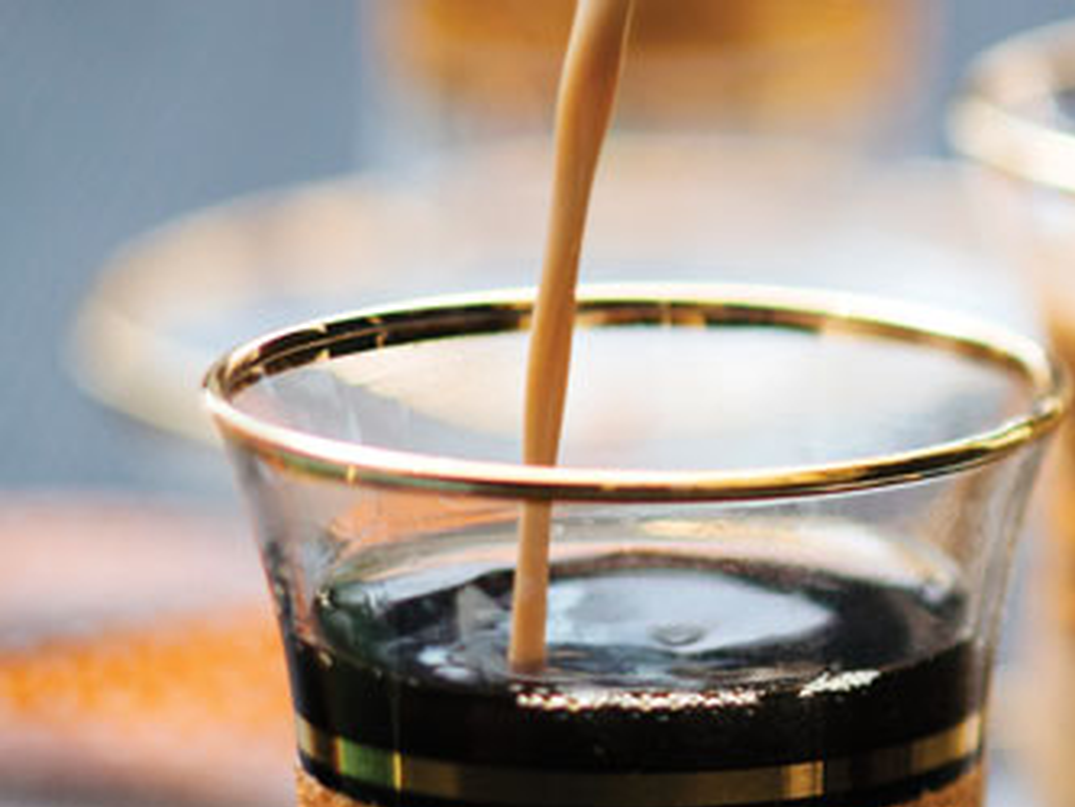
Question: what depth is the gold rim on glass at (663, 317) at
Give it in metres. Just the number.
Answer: 0.383

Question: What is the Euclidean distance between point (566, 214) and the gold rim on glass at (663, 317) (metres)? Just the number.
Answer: 0.033

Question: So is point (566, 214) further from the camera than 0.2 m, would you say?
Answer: yes

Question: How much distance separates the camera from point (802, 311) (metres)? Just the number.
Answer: 0.383

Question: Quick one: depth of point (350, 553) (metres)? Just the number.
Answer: 0.352

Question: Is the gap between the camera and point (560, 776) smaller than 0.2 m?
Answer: no

